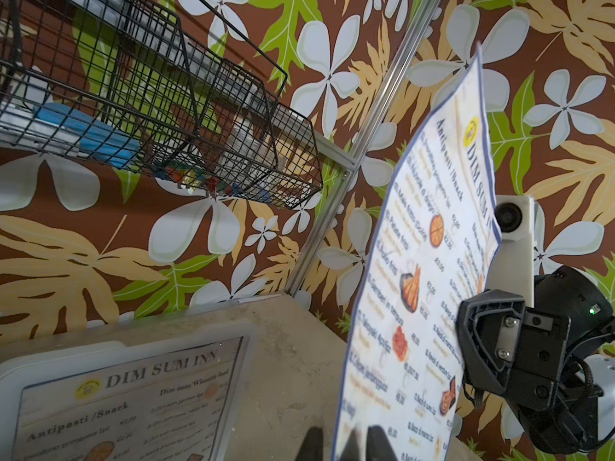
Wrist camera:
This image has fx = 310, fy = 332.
If this image were rotated a full 360 degrees, on which side of the held menu at <415, 298> would the framed menus at <123, 432> be, left or right?
Answer: left
Relative to the framed menus at <123, 432>, is a leftward gripper move in the camera view a move toward or away from it?
Answer: toward
Would the held menu at <415, 298> need a longer hook than the framed menus at <123, 432> to pull it in to the camera?
Answer: no
If this were one lens of a stereo pair, which would show the smaller disparity between left and right images: the framed menus at <123, 432> or the held menu at <415, 298>?
Answer: the framed menus
